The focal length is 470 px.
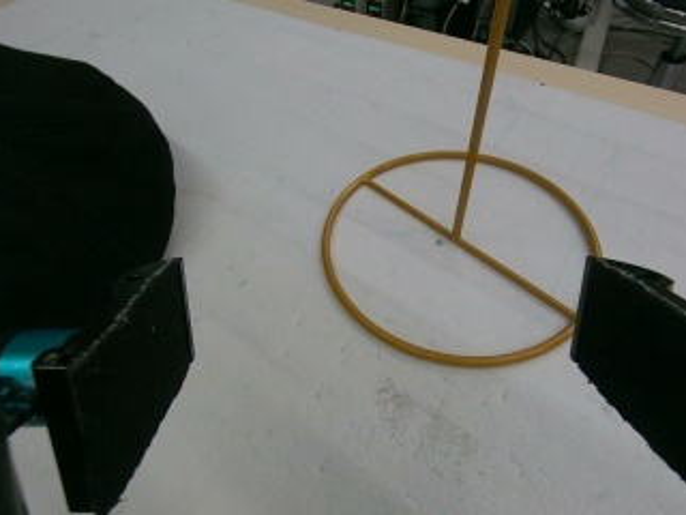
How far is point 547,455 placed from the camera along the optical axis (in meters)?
0.197

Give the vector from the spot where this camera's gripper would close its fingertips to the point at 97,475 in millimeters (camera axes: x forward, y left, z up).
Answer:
(-48, 41, -24)

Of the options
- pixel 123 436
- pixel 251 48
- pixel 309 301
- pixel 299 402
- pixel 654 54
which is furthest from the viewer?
pixel 654 54

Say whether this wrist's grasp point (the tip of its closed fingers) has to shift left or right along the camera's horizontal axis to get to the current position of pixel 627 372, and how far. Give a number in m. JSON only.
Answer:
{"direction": "right", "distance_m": 0.045}

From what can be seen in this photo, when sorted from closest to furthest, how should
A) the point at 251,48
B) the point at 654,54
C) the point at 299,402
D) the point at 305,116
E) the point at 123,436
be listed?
the point at 123,436, the point at 299,402, the point at 305,116, the point at 251,48, the point at 654,54

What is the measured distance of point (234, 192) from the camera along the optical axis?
0.312 meters

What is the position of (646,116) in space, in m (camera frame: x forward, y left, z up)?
(0.338, -0.218, 0.101)

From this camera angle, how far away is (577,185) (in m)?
0.297

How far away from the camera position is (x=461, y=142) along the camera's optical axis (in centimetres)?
33.2

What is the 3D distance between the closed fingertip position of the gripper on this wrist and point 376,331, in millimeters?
128

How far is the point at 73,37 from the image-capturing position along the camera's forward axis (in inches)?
18.89

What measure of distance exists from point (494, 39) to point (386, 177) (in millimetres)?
140

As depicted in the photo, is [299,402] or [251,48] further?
[251,48]

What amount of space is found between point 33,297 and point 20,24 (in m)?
0.456

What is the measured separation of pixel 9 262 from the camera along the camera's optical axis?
21.3 centimetres

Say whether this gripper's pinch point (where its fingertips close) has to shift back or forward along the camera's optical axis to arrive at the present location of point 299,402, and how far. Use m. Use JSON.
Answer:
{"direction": "forward", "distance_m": 0.105}

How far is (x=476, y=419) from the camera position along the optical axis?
208 millimetres

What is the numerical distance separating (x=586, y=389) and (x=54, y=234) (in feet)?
0.856

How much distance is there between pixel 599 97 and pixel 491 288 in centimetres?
20.8

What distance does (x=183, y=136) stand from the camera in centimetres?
35.7

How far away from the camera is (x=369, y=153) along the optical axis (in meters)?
0.330

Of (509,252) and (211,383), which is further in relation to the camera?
(509,252)

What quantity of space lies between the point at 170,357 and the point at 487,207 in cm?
24.2

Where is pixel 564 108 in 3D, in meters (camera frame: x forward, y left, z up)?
(0.350, -0.165, 0.111)

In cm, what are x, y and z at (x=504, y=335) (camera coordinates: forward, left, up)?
(23.4, -8.0, -3.9)

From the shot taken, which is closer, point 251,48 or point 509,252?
point 509,252

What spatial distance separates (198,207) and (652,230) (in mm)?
276
